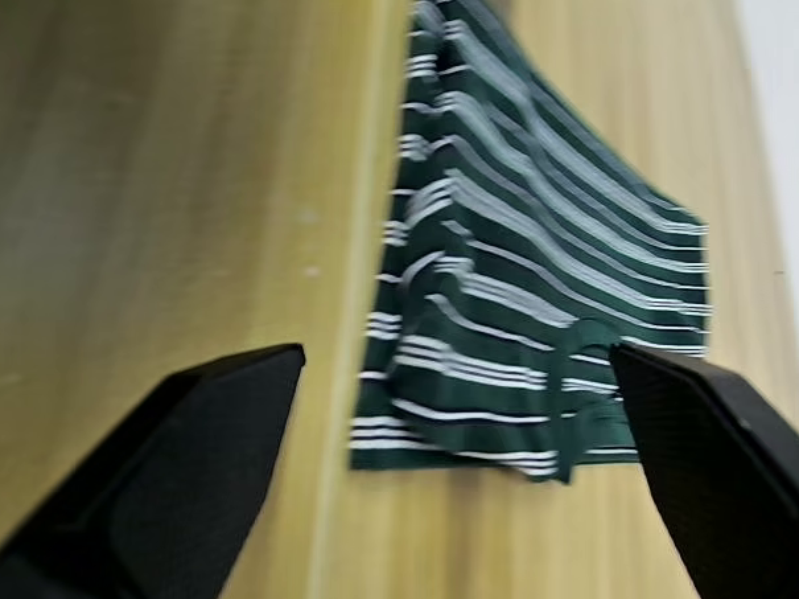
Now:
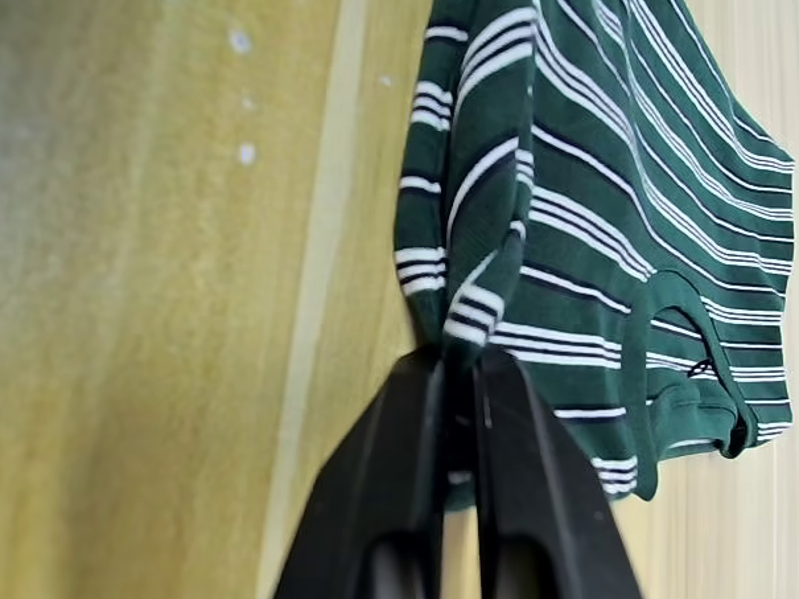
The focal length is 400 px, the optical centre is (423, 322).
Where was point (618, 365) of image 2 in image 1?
[543, 387]
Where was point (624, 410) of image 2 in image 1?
[545, 418]
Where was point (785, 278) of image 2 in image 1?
[704, 318]
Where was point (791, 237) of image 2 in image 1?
[709, 285]
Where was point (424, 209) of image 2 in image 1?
[389, 292]
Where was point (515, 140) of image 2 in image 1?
[441, 251]
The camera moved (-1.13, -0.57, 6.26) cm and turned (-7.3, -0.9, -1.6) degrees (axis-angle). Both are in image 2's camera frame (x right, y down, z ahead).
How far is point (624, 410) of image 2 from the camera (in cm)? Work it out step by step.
Same point in image 1: (545, 418)
Lens distortion: small
With the camera's turn undone = (545, 418) rotated by (7.3, 0.9, 1.6) degrees = (547, 369)
Parallax in x = 547 - 624 = -77 px
Pixels from centre = 547 - 423 = 124 px
Depth = (focal length · move right - pixels from centre · move ahead) / parallax = (400 · (-1.13) - 124 · 6.26) / (-77) = (-452 - 776.24) / (-77) = -1228.24 / (-77) = 16.0 cm
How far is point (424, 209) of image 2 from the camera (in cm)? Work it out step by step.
Same point in image 1: (389, 292)
Lens distortion: small
With the camera's turn undone = (389, 292) rotated by (7.3, 0.9, 1.6) degrees = (396, 239)
Parallax in y = 239 - 209 = 30 px
Pixels from centre = 239 - 322 = -83 px
Depth = (focal length · move down - pixels from centre · move ahead) / parallax = (400 · (-0.57) - (-83) · 6.26) / 30 = (-228 - (-519.58)) / 30 = 291.58 / 30 = 9.7 cm
